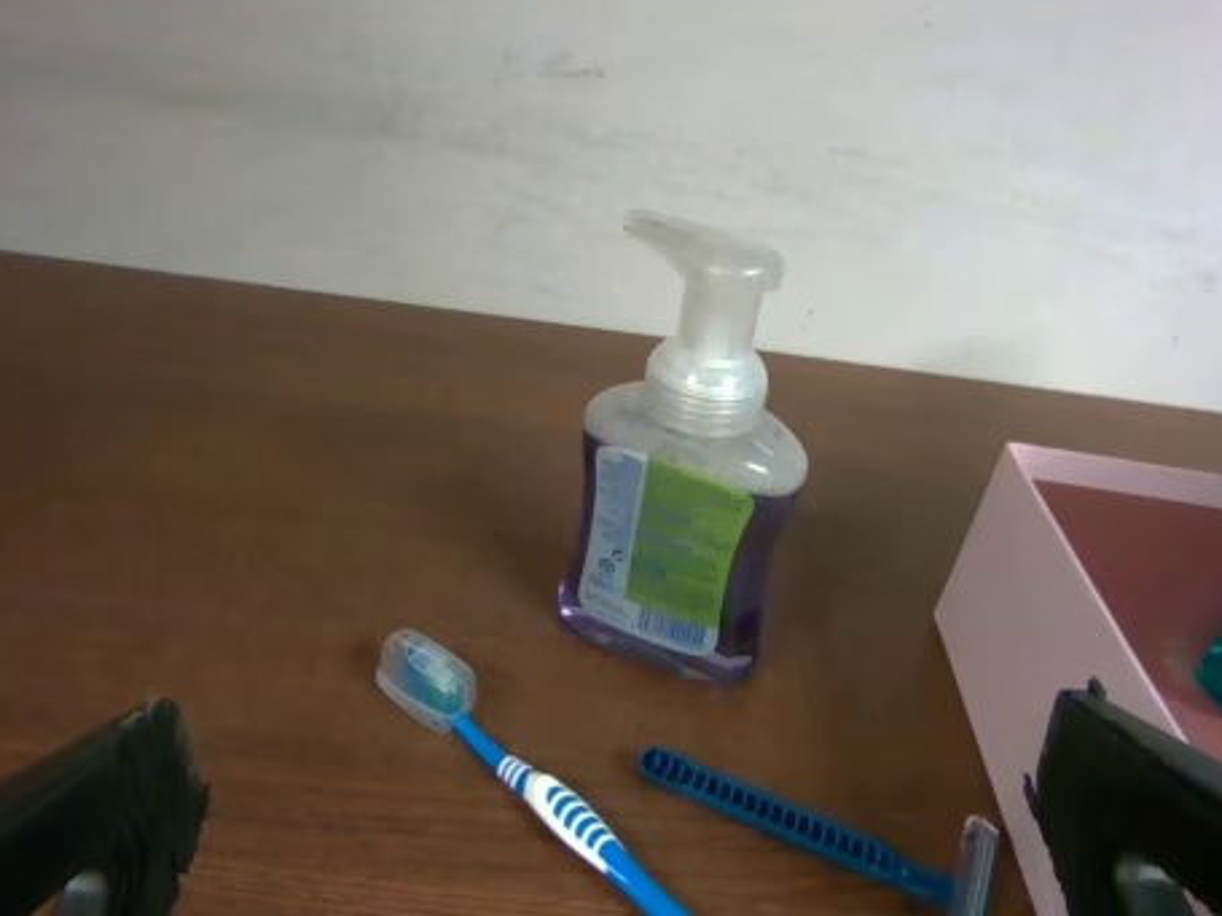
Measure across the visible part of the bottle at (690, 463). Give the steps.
Real size ≈ 16.3 cm
Opposite edges: (648, 662), (739, 240)
Apparent size = √((739 - 648)² + (662 - 240)²) = 432 px
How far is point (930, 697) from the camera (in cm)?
35.0
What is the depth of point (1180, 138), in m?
0.556
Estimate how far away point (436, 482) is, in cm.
43.4
